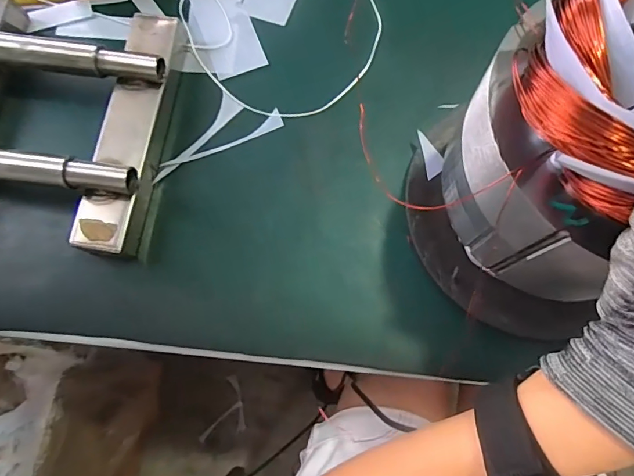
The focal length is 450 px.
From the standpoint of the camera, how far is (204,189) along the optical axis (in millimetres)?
363

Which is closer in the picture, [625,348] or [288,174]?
[625,348]

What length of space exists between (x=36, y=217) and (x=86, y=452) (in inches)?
18.08

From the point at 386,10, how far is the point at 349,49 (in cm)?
5.3

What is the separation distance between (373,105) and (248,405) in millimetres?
792

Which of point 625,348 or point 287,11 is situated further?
point 287,11

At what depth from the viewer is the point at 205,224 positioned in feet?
1.175

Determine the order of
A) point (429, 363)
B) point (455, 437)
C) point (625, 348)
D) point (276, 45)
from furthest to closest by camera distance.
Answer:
point (276, 45) > point (429, 363) > point (455, 437) > point (625, 348)

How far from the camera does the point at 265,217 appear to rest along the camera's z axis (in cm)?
36.4

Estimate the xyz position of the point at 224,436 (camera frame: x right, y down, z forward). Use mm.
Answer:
(-195, 424, 987)

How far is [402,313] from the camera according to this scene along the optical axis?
1.096 ft

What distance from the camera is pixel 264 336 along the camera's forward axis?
348 millimetres

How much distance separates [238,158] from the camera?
0.370 meters

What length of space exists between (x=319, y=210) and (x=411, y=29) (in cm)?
18.4

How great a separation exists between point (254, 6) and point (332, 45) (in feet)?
0.260

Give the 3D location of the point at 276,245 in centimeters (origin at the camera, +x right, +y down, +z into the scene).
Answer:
(-3.1, 0.6, 36.2)

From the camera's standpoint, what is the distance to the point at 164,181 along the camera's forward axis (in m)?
0.363

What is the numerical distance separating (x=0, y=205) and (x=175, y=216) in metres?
0.137

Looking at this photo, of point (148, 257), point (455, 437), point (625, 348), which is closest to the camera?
point (625, 348)

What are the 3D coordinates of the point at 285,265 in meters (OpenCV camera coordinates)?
(-0.024, 0.021, 0.360)

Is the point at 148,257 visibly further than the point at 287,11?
No

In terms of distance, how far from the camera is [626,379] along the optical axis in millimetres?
175

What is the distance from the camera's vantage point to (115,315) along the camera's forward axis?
34.4 centimetres
